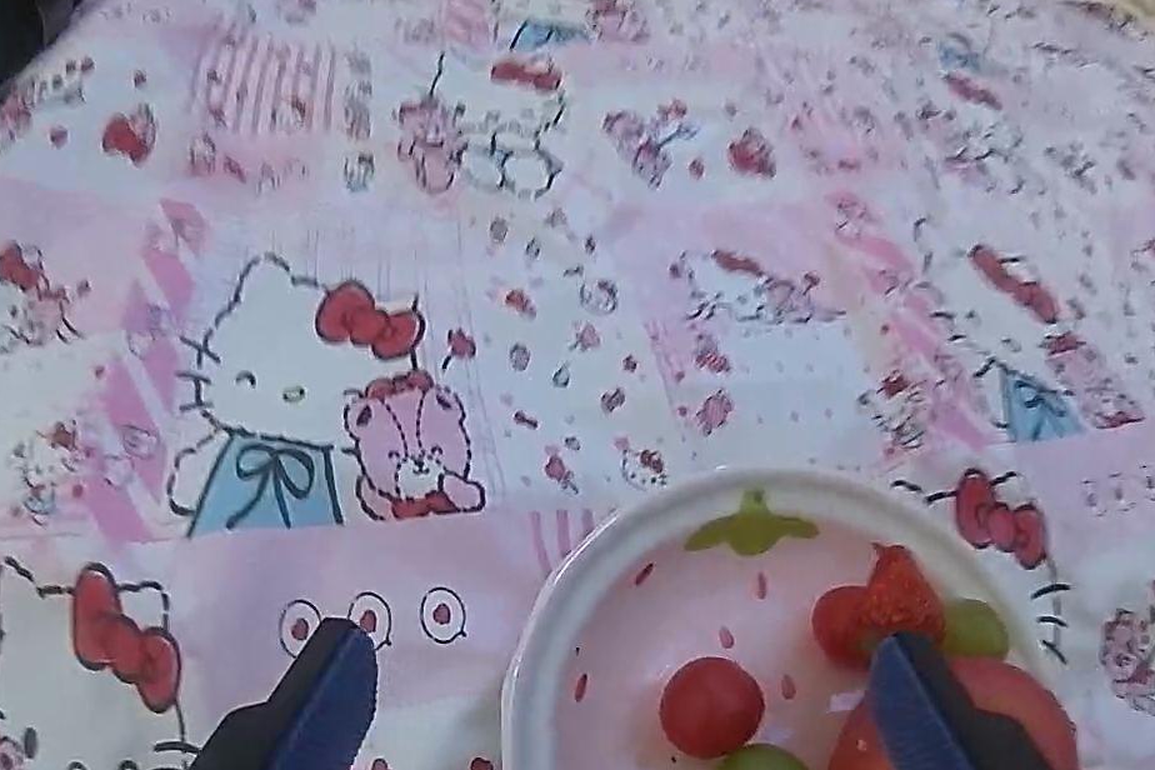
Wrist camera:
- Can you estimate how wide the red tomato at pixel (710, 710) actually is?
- 3.2 cm
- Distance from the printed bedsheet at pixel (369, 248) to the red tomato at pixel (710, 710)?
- 23.3 cm
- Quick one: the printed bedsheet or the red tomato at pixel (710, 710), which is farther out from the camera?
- the printed bedsheet
